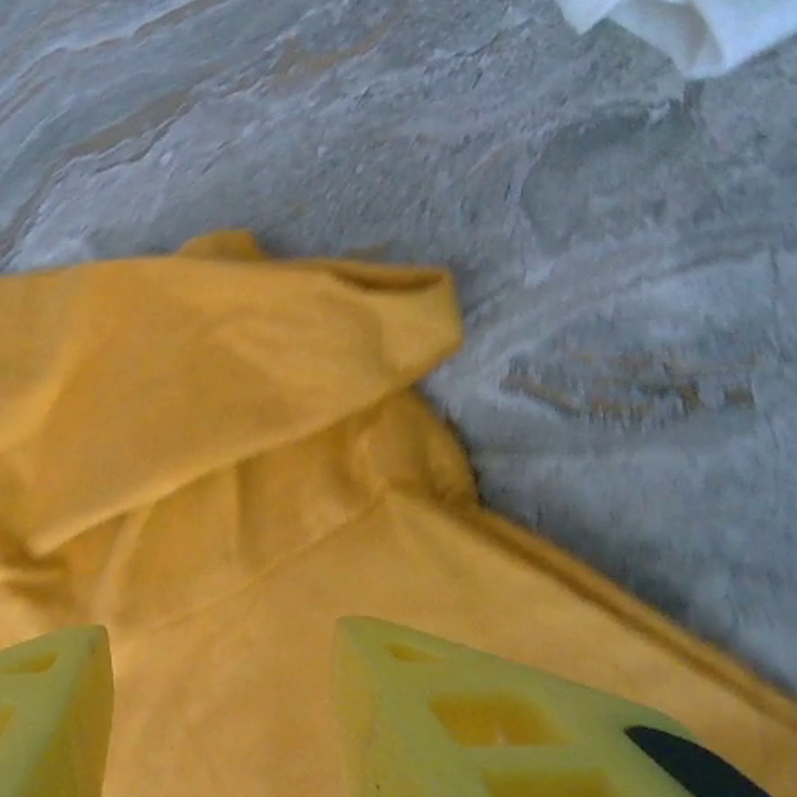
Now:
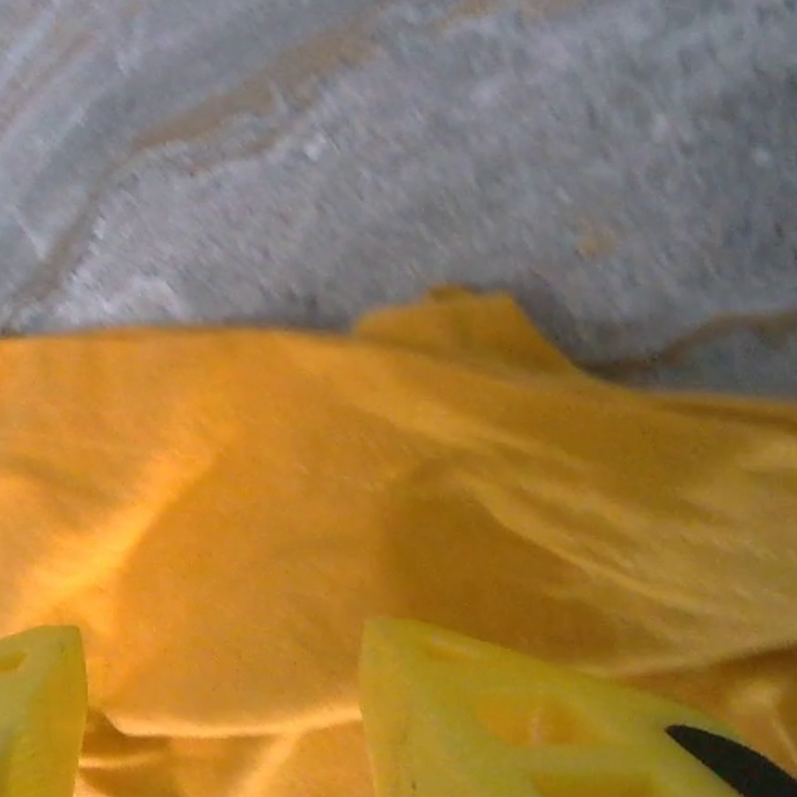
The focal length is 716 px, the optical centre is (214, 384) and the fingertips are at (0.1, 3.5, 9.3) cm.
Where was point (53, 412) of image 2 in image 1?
[4, 323]
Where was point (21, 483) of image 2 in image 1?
out of view
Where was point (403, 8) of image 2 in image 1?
[209, 84]
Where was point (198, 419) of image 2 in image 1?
[93, 318]
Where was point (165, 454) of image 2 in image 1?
[71, 342]
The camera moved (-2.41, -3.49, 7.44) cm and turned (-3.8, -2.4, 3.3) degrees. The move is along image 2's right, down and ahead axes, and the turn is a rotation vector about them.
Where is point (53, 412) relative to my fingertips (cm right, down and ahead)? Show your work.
Match in image 1: (4, 323)
Lens distortion: small
Without the rotation = (4, 323) rotated by (3.8, 2.4, -3.3) degrees = (30, 287)
Shift in y = 287 - 412 = -125 px
Pixels from centre = 287 - 384 = -97 px
Depth = (focal length · move down - pixels from centre · move ahead) / shift = (716 · (-3.49) - (-97) · 7.44) / (-125) = (-2498.84 - (-721.68)) / (-125) = -1777.16 / (-125) = 14.2 cm
Right of the camera = (x - centre x) · depth / focal length = (53 - 214) · 14.2 / 716 = -3.2 cm
Down from the camera = (y - centre y) · depth / focal length = (412 - 384) · 14.2 / 716 = 0.6 cm
From the fingertips = (right, down, depth) - fingertips = (-3.2, 0.6, 14.2) - (0.1, 3.5, 9.3) = (-3.3, -2.9, 4.9) cm
Between the fingers? no
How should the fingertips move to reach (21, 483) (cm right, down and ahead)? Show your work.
Match in image 1: out of view, so can't triangulate
Estimated depth ≈ 15.2 cm
Right of the camera = (x - centre x) · depth / focal length = (21 - 214) · 15.2 / 716 = -4.1 cm
Down from the camera = (y - centre y) · depth / focal length = (483 - 384) · 15.2 / 716 = 2.1 cm
From the fingertips = (right, down, depth) - fingertips = (-4.1, 2.1, 15.2) - (0.1, 3.5, 9.3) = (-4.2, -1.4, 5.9) cm
Between the fingers? no
